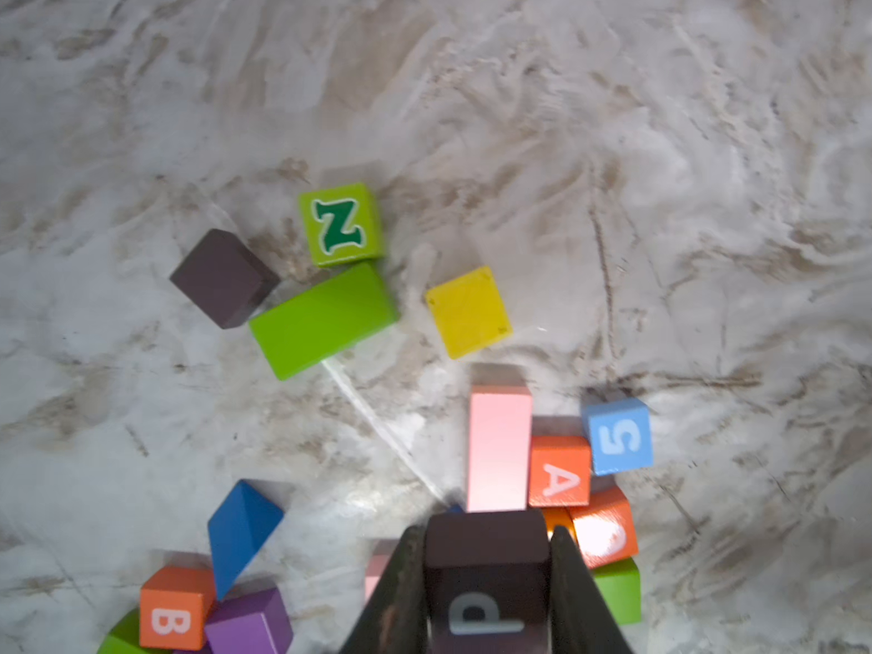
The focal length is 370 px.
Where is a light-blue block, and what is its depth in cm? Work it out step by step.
Location: (618, 421)
Opposite edges: (613, 402), (625, 470)
Apparent span = sqrt((625 - 613)^2 + (470 - 402)^2) = 69 px
Physical span ≈ 3.2 cm
Distance from the camera = focal length * physical span / apparent span = 370 * 3.2 / 69 = 17.2 cm
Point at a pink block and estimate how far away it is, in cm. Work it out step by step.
Location: (499, 416)
Opposite edges: (468, 448), (529, 450)
Apparent span = sqrt((529 - 468)^2 + (450 - 448)^2) = 61 px
Physical span ≈ 2.9 cm
Distance from the camera = focal length * physical span / apparent span = 370 * 2.9 / 61 = 17.6 cm
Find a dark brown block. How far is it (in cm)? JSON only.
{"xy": [484, 551], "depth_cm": 8.6}
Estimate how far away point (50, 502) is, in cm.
18.5
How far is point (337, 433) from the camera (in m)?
0.189
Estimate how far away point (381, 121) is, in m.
0.172
